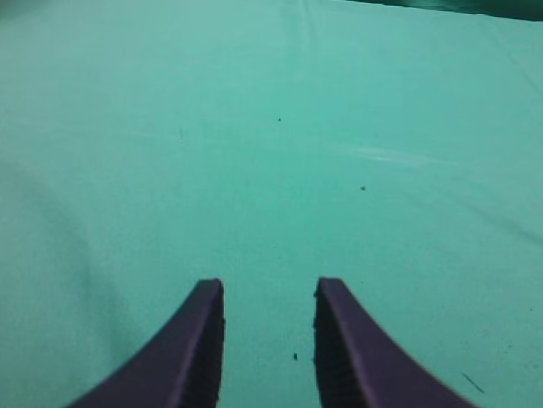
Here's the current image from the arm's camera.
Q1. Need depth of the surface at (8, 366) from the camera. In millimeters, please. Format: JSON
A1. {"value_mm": 240}

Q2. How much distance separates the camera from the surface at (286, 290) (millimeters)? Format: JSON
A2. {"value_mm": 286}

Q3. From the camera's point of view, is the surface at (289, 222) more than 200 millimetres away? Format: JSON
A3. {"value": true}

